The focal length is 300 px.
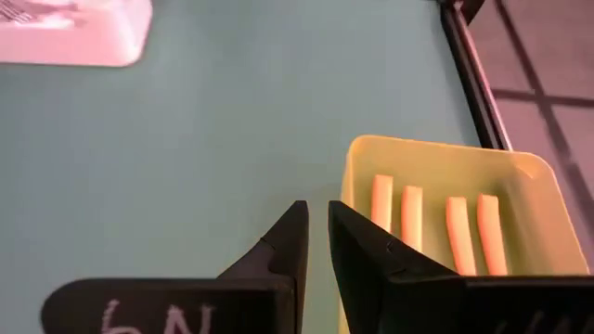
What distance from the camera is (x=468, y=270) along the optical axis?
0.901 feet

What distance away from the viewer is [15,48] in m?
0.336

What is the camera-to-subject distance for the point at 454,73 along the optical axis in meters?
0.406

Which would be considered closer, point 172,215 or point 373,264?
point 373,264

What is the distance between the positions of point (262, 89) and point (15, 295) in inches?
11.80

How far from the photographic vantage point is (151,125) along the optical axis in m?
0.332

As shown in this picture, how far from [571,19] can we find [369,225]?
8.769 ft

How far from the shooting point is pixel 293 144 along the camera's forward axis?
335 mm

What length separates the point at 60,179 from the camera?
0.295 metres

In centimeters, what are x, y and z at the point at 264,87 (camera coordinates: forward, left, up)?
(36.9, 3.7, 9.3)

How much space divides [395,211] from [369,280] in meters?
0.255

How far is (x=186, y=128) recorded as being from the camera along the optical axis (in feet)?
1.094

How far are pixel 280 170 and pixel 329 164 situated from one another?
0.052 m

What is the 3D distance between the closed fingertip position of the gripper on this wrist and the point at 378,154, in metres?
0.182

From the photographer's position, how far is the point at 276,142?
334 mm

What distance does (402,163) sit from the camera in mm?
287

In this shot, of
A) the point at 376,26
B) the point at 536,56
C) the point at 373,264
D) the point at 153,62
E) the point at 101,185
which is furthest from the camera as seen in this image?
the point at 536,56

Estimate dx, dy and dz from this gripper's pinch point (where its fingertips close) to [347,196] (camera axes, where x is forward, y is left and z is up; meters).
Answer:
(0.144, -0.033, -0.009)

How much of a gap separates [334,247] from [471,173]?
256 millimetres

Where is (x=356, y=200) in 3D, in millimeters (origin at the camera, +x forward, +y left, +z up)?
(307, -62, -38)

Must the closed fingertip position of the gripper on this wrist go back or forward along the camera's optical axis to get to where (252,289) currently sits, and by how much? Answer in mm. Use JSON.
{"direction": "back", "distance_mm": 74}

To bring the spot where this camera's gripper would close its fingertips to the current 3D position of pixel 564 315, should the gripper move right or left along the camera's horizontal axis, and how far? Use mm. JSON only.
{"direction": "right", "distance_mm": 22}

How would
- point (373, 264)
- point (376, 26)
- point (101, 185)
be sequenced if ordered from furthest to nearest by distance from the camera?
point (376, 26) > point (101, 185) > point (373, 264)

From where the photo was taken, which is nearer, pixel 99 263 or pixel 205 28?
pixel 99 263

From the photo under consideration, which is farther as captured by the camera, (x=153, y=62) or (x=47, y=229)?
(x=153, y=62)

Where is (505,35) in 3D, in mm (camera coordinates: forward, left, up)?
(1792, -1256, 765)

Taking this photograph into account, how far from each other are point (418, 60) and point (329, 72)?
128mm
